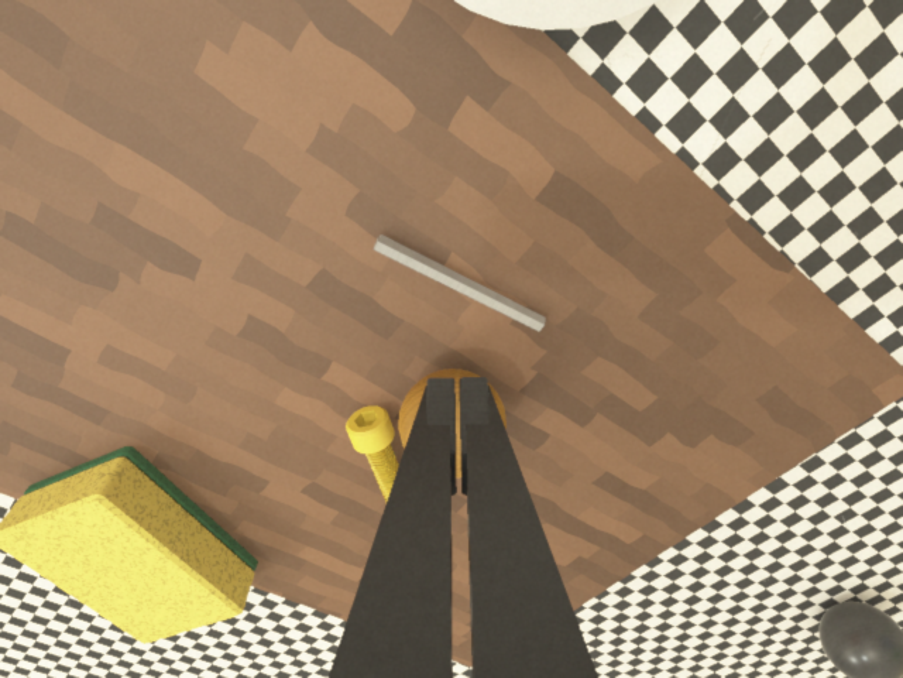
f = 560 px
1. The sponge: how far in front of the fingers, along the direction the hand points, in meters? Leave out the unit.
0.049
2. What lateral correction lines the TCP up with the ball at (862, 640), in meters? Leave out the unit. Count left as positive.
-0.226
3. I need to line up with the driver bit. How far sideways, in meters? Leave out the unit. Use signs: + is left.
-0.001
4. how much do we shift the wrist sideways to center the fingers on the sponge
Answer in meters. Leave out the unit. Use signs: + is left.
0.144
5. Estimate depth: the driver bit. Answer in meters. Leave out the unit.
0.204
